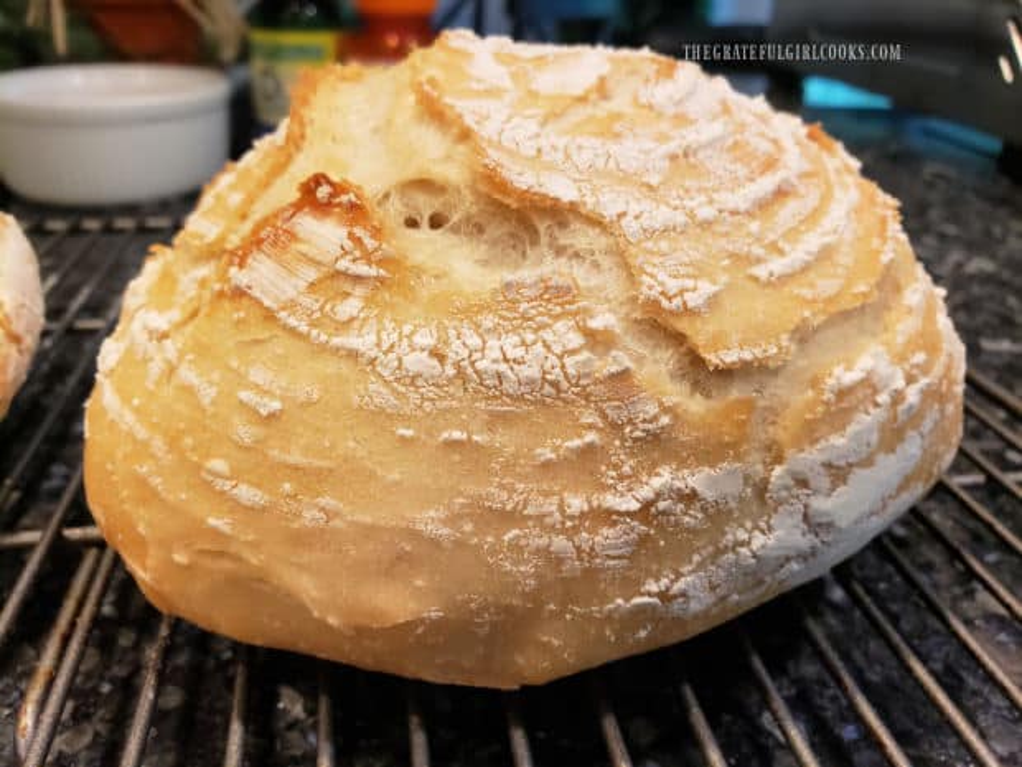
In this picture, how far from the camera is the round bread loaf at column 515, row 370? No need to be exact. Tell me briefly.
Answer:
I'd estimate 30 cm.
How far is pixel column 442, row 625 from me, looking through this camera? No need to be exact. Tell me briefly.
Answer:
Roughly 30 cm.
What's the camera's distance to pixel column 933, row 358? No need to be exact. Tell me briefly.
Answer:
34 cm, roughly.
What's the camera depth reading for pixel column 449, row 266? No need to be exact. Tell me briefly.
Answer:
About 32 cm from the camera.
How far away does pixel column 501, row 652 sit from the point where this was shot? No need to be exact. Tell me briefly.
Answer:
Depth: 30 cm.
For the log: distance between the round bread loaf at column 515, row 370 and pixel column 442, row 625? No need to be exact. Tell me briefly.
Answer:
~6 cm
Find the real distance, not the image one, between pixel column 449, row 266 and pixel column 933, row 358. No need to be exact. Tell me briefly.
Answer:
Close to 12 cm.
